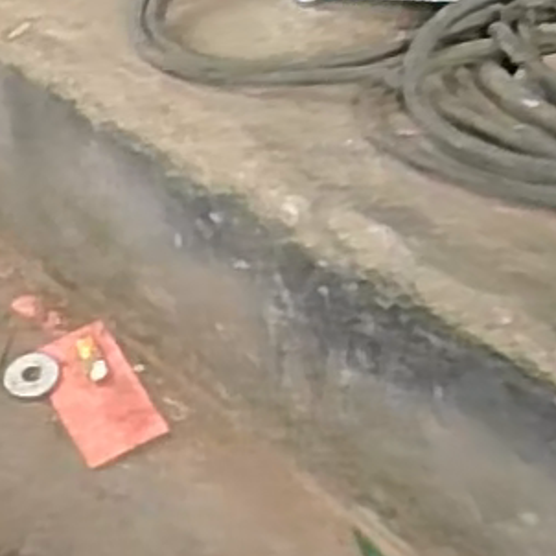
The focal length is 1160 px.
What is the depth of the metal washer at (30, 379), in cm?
64.6
